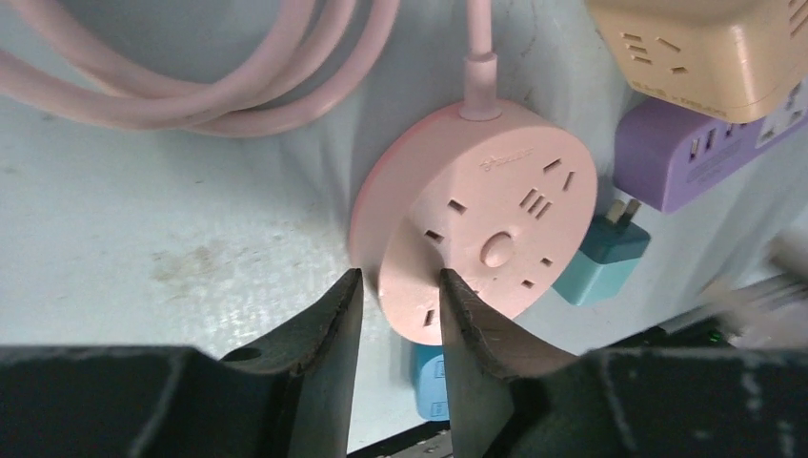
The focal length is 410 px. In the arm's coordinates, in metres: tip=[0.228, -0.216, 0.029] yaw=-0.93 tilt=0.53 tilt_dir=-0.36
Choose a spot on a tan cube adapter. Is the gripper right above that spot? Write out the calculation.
Tan cube adapter: pixel (711, 54)
Spot straight below the gripper: (400, 278)
Gap right in the picture ≈ 0.091 m
Gap up in the picture ≈ 0.074 m
Picture right, in the arm's axes = (cos(yaw), sin(yaw)) = (cos(-0.93), sin(-0.93)) = (0.598, -0.802)
Picture up, in the arm's axes = (-sin(yaw), cos(yaw)) = (0.802, 0.598)
Move = gap right × picture right + gap up × picture up = 0.091 × (0.598, -0.802) + 0.074 × (0.802, 0.598) = (0.114, -0.029) m
Target = tip + move = (0.228, -0.216) + (0.114, -0.029) = (0.342, -0.245) m
Length of the move = √(0.114² + (-0.029)²) = 0.118 m
Lined up (within 0.02 m)? 0.118 ≥ 0.02, so no
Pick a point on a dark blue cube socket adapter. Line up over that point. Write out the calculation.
Dark blue cube socket adapter: pixel (595, 274)
Spot straight below the gripper: (400, 278)
Gap right in the picture ≈ 0.112 m
Gap up in the picture ≈ -0.039 m
Picture right, in the arm's axes = (cos(yaw), sin(yaw)) = (cos(-0.93), sin(-0.93)) = (0.598, -0.802)
Picture up, in the arm's axes = (-sin(yaw), cos(yaw)) = (0.802, 0.598)
Move = gap right × picture right + gap up × picture up = 0.112 × (0.598, -0.802) + (-0.039) × (0.802, 0.598) = (0.036, -0.113) m
Target = tip + move = (0.228, -0.216) + (0.036, -0.113) = (0.264, -0.329) m
Length of the move = √(0.036² + (-0.113)²) = 0.119 m
Lined up before moving (within 0.02 m)? 0.119 ≥ 0.02, so no
